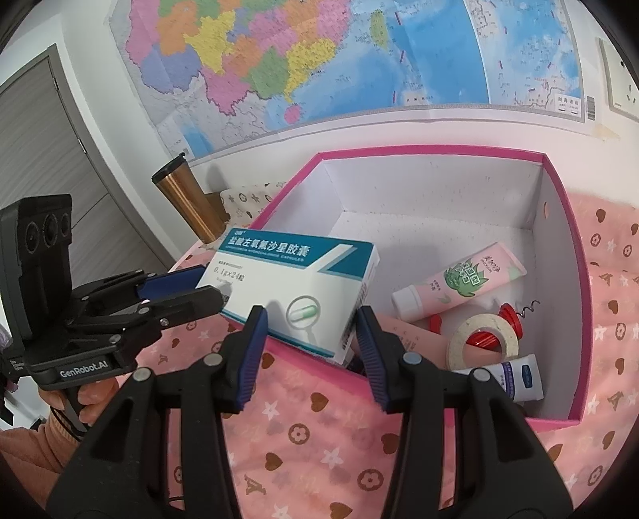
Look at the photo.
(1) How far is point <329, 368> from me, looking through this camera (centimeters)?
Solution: ~12.2 centimeters
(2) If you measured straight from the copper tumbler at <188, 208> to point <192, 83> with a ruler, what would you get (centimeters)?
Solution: ~26.3 centimeters
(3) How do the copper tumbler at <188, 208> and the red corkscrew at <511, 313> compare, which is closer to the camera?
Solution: the red corkscrew
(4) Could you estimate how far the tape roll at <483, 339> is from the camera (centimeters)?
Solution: ~14.9 centimeters
